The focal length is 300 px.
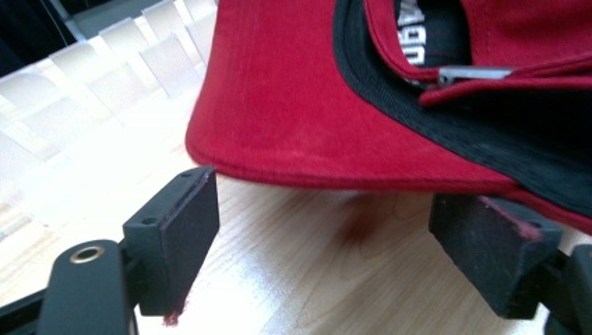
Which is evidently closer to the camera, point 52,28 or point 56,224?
point 56,224

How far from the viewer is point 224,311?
148mm

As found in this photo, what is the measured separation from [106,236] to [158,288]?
15.0cm

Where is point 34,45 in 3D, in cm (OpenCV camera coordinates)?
(-124.7, -58.8, 141.8)

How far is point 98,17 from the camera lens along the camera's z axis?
4.563 ft

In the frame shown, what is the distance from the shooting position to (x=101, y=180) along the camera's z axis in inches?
8.58

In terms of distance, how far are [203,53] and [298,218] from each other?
0.153 metres

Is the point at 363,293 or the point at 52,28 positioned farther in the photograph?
the point at 52,28

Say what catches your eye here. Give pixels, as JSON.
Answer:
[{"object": "cap", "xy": [307, 98]}, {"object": "dull metal clasp", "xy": [476, 71]}]

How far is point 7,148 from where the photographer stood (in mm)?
171

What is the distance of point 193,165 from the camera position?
0.216m

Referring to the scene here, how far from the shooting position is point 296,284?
0.152 metres

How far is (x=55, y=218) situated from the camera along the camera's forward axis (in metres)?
0.205

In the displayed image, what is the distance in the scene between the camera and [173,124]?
242mm

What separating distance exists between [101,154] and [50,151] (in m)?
0.028

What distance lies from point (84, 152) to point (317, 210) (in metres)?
0.161

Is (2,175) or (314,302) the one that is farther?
(2,175)

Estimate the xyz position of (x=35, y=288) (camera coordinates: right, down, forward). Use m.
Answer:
(-0.151, 0.069, 0.173)
